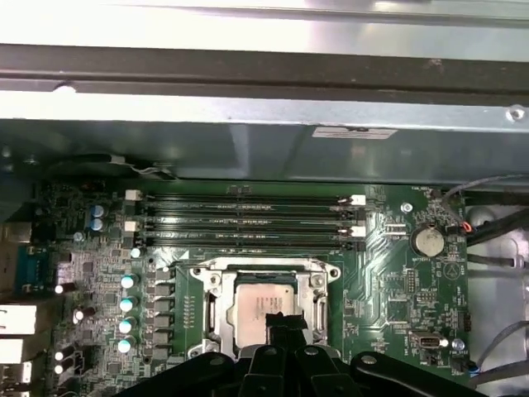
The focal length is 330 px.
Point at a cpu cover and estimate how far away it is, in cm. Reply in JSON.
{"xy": [216, 304], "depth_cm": 21.6}
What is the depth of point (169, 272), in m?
0.216
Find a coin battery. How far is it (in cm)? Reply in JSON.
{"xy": [428, 241], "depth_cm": 22.4}
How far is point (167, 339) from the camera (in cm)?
21.3
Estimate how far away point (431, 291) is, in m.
0.227
